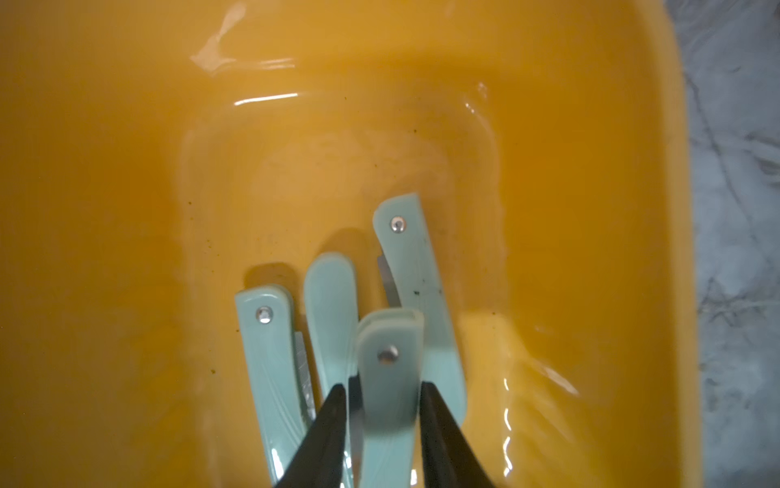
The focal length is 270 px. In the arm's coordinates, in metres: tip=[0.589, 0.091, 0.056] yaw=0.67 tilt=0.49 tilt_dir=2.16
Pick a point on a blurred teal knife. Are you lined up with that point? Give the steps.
Blurred teal knife: pixel (390, 351)
Going straight down, the gripper lands at: (385, 398)
Gap right in the picture ≈ 0.001 m
Gap up in the picture ≈ 0.021 m
Picture right, in the arm's axes = (cos(yaw), sin(yaw)) = (cos(0.67), sin(0.67)) = (0.784, 0.621)
Picture up, in the arm's axes = (-sin(yaw), cos(yaw)) = (-0.621, 0.784)
Move = gap right * picture right + gap up * picture up = 0.001 * (0.784, 0.621) + 0.021 * (-0.621, 0.784) = (-0.012, 0.017) m
Target = tip + move = (0.589, 0.091) + (-0.012, 0.017) = (0.577, 0.108) m
Distance to move = sqrt((-0.012)^2 + 0.017^2) = 0.021 m
Lined up (within 0.02 m)? 0.021 >= 0.02, so no
